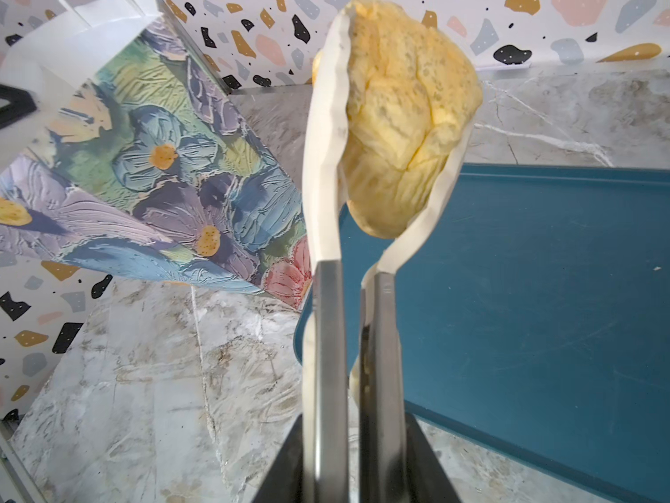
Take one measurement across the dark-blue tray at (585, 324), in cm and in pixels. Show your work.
True size ≈ 27.0 cm
Edges: (589, 489), (598, 168)
Size in pixels = √((598 − 589)² + (489 − 168)²) = 321 px
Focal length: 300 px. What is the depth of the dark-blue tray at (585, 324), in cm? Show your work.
Depth = focal length × true size / size in pixels = 300 × 27.0 / 321 = 25.2 cm
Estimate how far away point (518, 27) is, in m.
0.401
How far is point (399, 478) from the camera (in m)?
0.067
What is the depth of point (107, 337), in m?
0.489
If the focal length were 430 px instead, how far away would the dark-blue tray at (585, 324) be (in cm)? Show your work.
Depth = focal length × true size / size in pixels = 430 × 27.0 / 321 = 36.2 cm
